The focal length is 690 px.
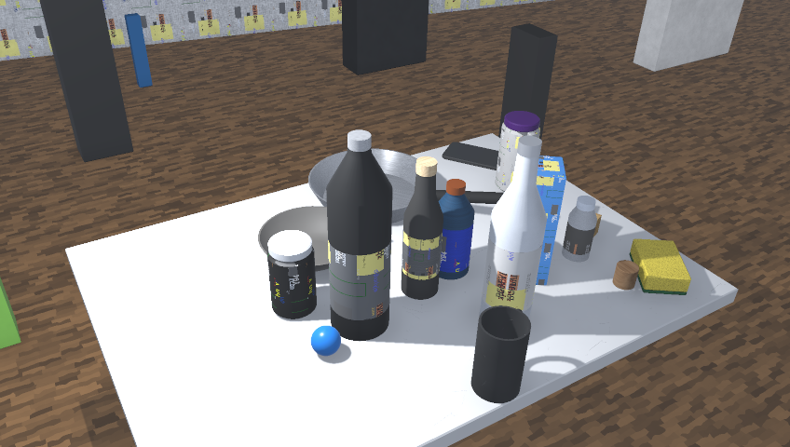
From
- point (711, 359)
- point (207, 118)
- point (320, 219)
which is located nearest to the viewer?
point (320, 219)

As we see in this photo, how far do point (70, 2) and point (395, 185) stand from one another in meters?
1.658

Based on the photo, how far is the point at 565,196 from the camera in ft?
4.480

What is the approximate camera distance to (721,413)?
172.2 cm

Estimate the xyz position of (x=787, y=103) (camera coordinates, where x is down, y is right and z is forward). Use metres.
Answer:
(-0.577, 1.891, 3.338)

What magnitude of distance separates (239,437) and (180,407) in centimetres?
9.7

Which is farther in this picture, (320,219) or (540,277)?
(320,219)

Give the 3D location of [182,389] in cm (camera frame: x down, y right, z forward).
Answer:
(22.2, -28.4, 92.4)

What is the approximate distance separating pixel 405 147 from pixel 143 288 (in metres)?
1.865

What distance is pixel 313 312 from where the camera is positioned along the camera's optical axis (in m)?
1.060

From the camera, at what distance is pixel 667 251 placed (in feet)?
3.795

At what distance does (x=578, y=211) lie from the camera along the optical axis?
3.757 ft

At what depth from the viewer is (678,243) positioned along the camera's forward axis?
2332 mm

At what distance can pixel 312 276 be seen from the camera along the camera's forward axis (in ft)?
3.345

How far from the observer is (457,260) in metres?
1.115

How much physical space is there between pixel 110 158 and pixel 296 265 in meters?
2.016

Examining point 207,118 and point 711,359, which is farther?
point 207,118
